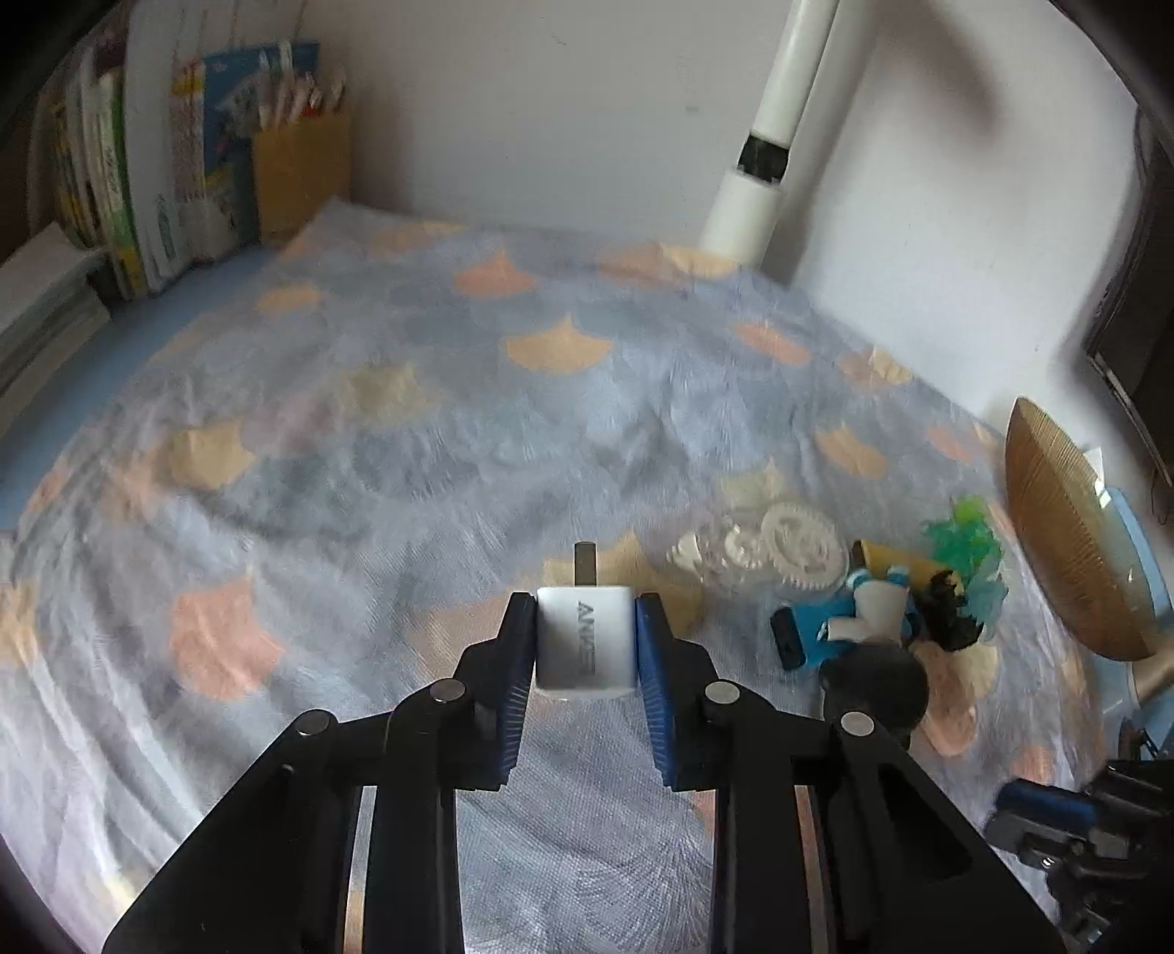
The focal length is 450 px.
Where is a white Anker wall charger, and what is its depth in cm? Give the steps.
Position in the image: (585, 643)
Edge pixels: (538, 620), (635, 620)
Size in the image = 635 - 538 = 97 px
Physical size: about 2.6 cm
Distance from the camera = focal length * physical size / size in the image = 450 * 2.6 / 97 = 12.1 cm
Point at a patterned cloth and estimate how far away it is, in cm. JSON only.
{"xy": [367, 441], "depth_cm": 17.4}
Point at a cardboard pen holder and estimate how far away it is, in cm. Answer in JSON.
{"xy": [301, 177], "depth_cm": 26.5}
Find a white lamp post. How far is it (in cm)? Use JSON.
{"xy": [764, 147], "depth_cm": 21.1}
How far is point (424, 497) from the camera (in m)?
0.16
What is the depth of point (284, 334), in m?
0.21
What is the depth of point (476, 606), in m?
0.14
